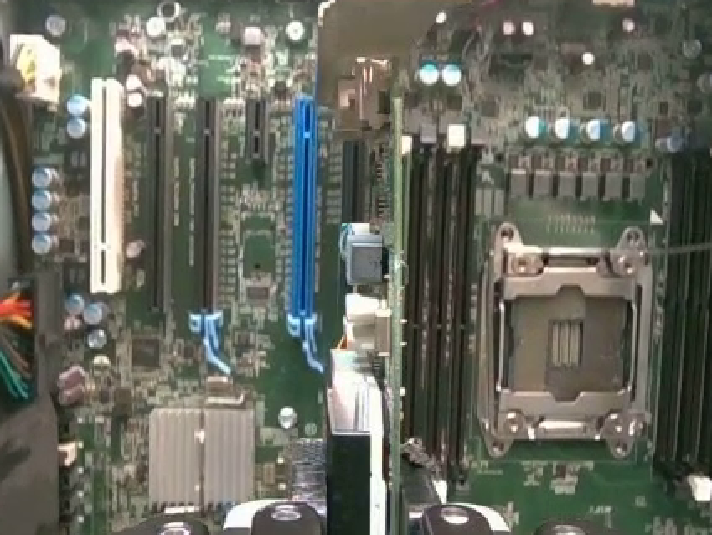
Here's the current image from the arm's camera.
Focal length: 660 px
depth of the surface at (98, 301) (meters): 0.275
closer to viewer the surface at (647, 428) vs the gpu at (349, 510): gpu at (349, 510)
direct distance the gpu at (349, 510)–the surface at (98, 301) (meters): 0.190
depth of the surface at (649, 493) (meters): 0.303
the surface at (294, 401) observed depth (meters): 0.287
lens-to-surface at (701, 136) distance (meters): 0.289
